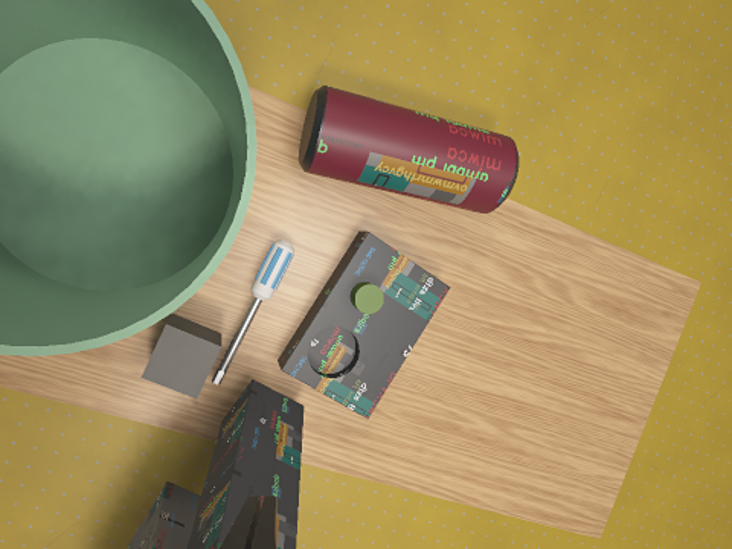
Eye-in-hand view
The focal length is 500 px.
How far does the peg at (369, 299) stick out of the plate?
0.5 inches.

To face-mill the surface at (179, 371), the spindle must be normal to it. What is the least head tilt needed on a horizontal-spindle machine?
90 degrees.

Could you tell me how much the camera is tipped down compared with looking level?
72 degrees.

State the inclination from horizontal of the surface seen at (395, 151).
13 degrees.

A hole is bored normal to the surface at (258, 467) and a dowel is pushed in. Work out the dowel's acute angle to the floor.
21 degrees.

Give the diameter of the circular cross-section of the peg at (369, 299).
0.8 inches.

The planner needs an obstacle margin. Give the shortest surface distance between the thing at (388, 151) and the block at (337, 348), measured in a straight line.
1.1 inches.

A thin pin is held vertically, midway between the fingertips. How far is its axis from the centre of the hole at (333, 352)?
2.9 inches.

